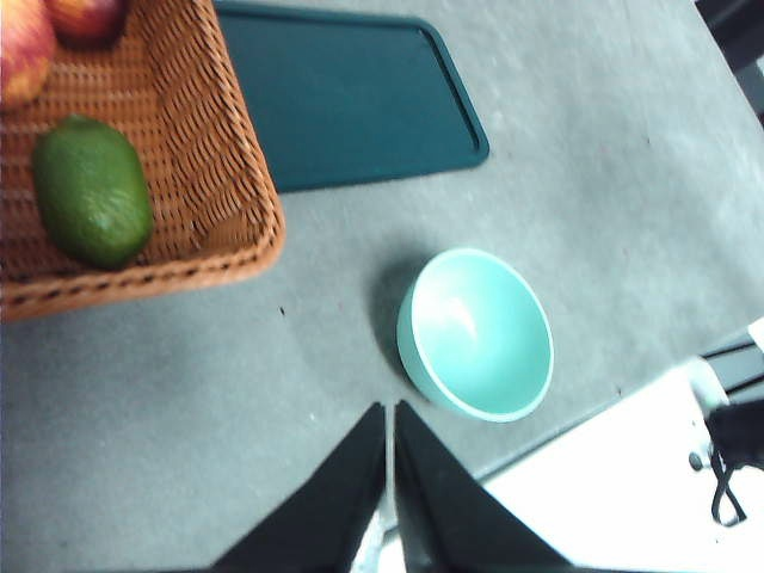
How do I get my jaws over to the avocado? Need all three directions.
A: left by 5.7 inches, down by 0.9 inches, forward by 6.2 inches B: left by 5.7 inches, up by 0.9 inches, forward by 6.2 inches C: right by 5.7 inches, down by 0.9 inches, forward by 6.2 inches D: right by 5.7 inches, up by 0.9 inches, forward by 6.2 inches
B

The wicker basket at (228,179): how far above or below the gripper axis, as the wrist camera sees it (inches)?
up by 0.7 inches

Determine if the end effector, advanced 6 inches along its pointing direction, would still be short of the wicker basket.
A: Yes B: No
A

Which direction and how far sideways to align the fingertips with the wicker basket?
A: left by 3.9 inches B: right by 3.9 inches
A

